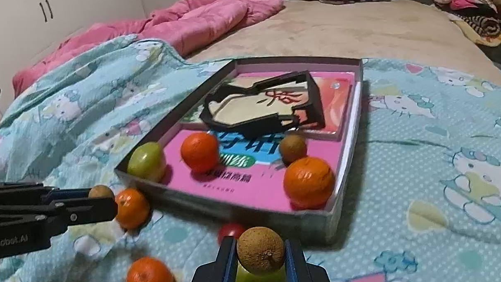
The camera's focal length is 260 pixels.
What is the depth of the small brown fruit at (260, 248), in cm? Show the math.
Real size ≈ 2.2 cm
Endpoints: (260, 226), (260, 274)
Size in pixels = 274 - 226 = 48 px
Distance = focal length * real size / size in pixels = 260 * 2.2 / 48 = 11.9 cm
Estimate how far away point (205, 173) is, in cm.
25.7
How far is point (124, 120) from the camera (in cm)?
35.5
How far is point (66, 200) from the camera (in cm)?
13.9
